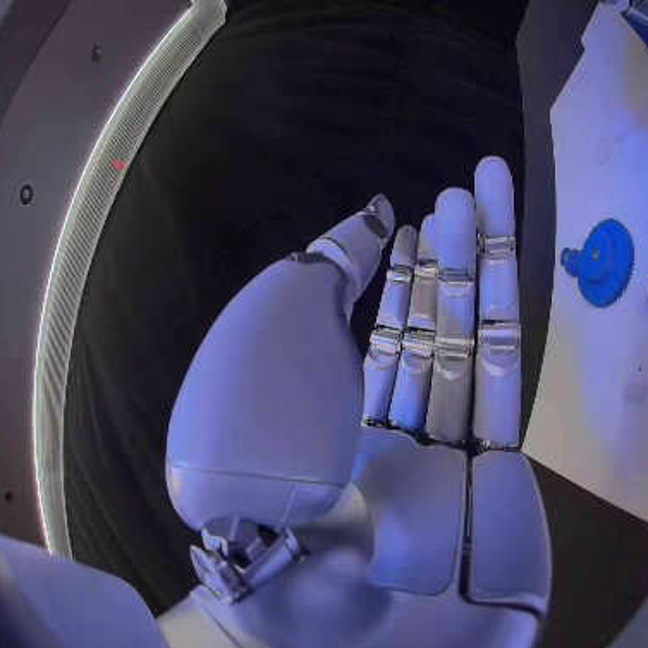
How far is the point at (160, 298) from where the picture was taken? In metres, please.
0.705 metres.
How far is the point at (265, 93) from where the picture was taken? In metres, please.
0.698 metres.
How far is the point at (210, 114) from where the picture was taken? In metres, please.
0.751 metres.
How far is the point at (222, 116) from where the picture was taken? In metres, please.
0.733 metres.
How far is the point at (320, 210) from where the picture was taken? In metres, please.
0.606 metres.
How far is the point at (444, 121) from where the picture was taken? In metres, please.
0.546 metres.
